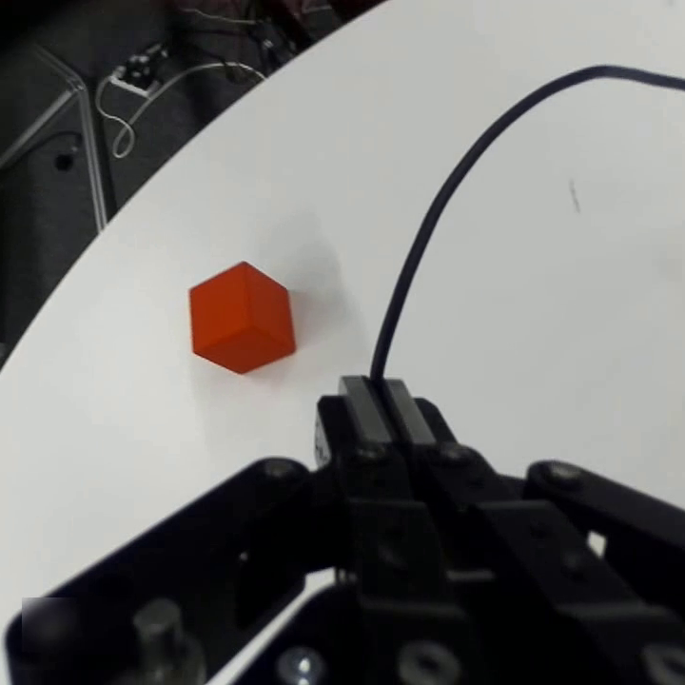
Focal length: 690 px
Could a parallel gripper set to 0.03 m close around the red cube located at <242, 319>? Format: JSON Answer: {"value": false}
How far is the red cube located at <242, 319> to the white table located at <76, 429>? (in m) Format: JSON Answer: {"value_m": 0.249}
For this image, determine the depth of the white table located at <76, 429>. (in m) Format: JSON Answer: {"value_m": 0.620}
What's the camera's distance to the red cube located at <242, 319>? (in m) Format: JSON Answer: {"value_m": 0.446}
